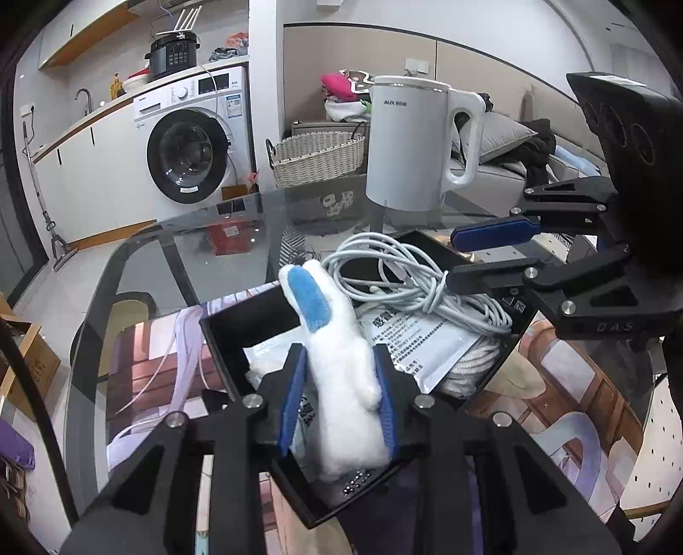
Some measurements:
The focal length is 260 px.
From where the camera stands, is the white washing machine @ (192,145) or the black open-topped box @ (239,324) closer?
the black open-topped box

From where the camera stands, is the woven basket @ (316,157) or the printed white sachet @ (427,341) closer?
the printed white sachet

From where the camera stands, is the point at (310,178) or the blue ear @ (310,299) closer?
the blue ear @ (310,299)

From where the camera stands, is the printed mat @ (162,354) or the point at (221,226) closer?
the printed mat @ (162,354)

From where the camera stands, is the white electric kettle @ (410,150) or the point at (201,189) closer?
the white electric kettle @ (410,150)

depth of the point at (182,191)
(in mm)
1066 millimeters

